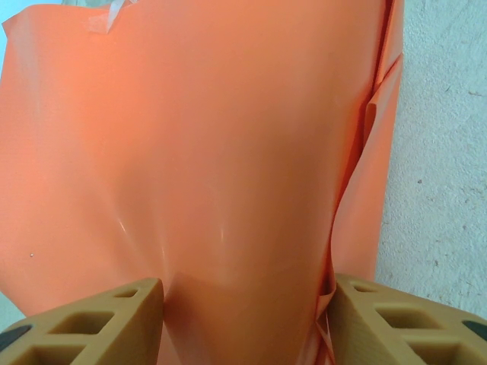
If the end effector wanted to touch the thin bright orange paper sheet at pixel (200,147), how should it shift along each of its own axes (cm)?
Shift 1.5 cm to the left, 3.8 cm up and 2.6 cm forward.
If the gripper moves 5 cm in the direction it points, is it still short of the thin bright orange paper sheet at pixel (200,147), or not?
Nope.
